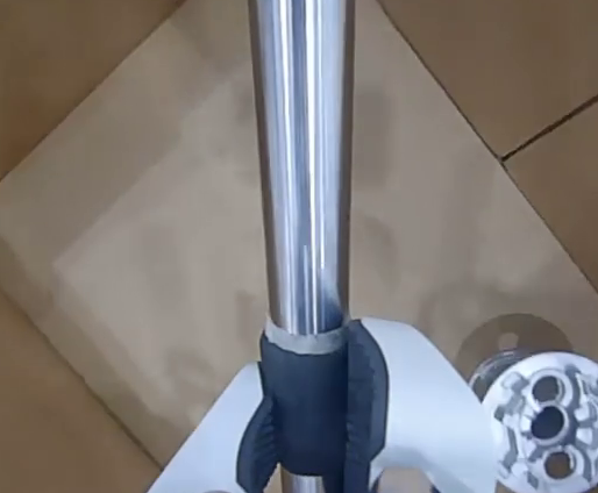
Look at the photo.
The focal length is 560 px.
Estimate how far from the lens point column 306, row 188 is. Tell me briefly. Depth: 9.5 cm.
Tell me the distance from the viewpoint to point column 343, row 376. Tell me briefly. Close to 10.8 cm.
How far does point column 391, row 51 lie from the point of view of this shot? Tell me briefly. Estimated at 26.7 cm.
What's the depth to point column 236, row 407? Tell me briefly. Roughly 10.5 cm.
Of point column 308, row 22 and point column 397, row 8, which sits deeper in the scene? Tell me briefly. point column 397, row 8
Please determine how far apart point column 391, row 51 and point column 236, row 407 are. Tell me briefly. Straight line: 20.8 cm.
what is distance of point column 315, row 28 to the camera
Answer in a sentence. It's roughly 8.5 cm from the lens.
